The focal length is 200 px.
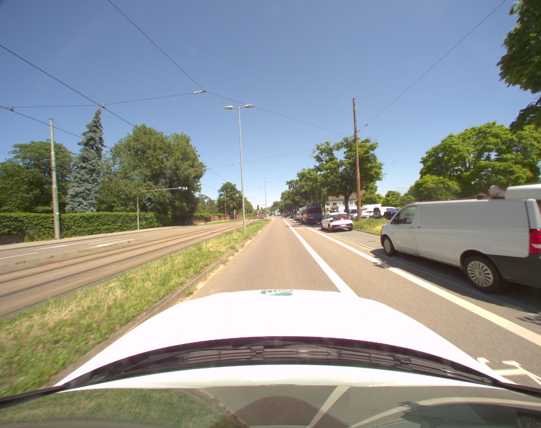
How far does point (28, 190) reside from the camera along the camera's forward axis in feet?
80.7

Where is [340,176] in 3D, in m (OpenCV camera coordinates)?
(6.34, -3.47, 19.38)

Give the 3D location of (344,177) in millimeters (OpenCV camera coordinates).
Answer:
(6741, -3288, 19332)

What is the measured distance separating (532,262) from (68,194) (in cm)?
3882

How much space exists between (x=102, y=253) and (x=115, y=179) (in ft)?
86.8

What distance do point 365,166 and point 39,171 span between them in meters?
37.3

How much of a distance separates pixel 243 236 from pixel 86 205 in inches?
864

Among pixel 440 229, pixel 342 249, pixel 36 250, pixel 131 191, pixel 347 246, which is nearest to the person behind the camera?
pixel 440 229

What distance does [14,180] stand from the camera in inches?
908

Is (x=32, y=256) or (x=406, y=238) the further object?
(x=32, y=256)

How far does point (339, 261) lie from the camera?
21.0 feet

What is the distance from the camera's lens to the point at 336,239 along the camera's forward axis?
38.8ft

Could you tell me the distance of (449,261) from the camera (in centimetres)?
451

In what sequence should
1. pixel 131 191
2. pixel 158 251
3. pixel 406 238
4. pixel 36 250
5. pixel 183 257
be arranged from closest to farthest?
pixel 406 238
pixel 183 257
pixel 158 251
pixel 36 250
pixel 131 191

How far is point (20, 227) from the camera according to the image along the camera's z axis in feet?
51.5

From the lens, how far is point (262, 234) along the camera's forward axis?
1596 centimetres

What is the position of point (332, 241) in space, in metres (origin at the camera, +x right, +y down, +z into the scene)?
(3.10, 1.52, 10.81)

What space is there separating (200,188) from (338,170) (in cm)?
2561

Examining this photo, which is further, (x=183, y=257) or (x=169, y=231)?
(x=169, y=231)

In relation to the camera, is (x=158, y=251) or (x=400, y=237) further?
(x=158, y=251)

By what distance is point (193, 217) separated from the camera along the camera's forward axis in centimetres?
4825

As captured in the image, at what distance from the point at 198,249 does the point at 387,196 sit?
60.5m

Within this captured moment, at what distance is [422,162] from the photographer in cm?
3882
